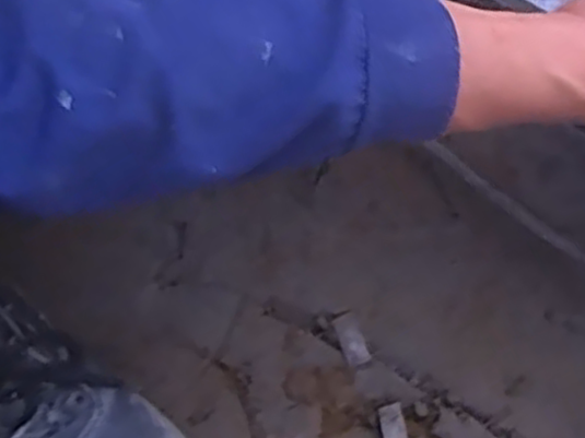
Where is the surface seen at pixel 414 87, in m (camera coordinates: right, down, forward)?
(0.048, -0.050, 0.309)

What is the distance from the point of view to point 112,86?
0.915 ft

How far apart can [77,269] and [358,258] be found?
0.214 m

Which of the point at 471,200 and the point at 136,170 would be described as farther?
the point at 471,200

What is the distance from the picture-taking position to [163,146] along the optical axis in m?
0.292

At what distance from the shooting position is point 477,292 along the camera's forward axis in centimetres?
62.1

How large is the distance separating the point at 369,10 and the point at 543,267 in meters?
0.379

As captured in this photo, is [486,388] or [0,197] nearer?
[0,197]

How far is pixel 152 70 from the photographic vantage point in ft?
0.922

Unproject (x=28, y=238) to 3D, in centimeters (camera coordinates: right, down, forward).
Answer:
(-19.5, 1.5, 62.2)

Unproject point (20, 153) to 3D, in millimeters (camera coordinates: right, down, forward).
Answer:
(-88, -21, 271)

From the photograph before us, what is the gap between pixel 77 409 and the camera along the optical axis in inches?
20.53

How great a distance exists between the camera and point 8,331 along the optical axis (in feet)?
1.668

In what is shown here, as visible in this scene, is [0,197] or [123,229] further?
[123,229]

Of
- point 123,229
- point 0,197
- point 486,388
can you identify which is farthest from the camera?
point 123,229

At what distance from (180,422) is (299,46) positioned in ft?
1.189

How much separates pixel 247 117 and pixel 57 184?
7.0 cm

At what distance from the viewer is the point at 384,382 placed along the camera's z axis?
58.6 cm

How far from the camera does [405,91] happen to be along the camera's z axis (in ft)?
1.014

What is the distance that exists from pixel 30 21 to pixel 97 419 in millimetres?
314

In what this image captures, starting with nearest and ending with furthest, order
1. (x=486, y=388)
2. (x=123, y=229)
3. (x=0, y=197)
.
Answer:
(x=0, y=197) < (x=486, y=388) < (x=123, y=229)

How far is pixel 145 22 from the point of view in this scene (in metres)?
0.286

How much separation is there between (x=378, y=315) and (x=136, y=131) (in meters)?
0.366
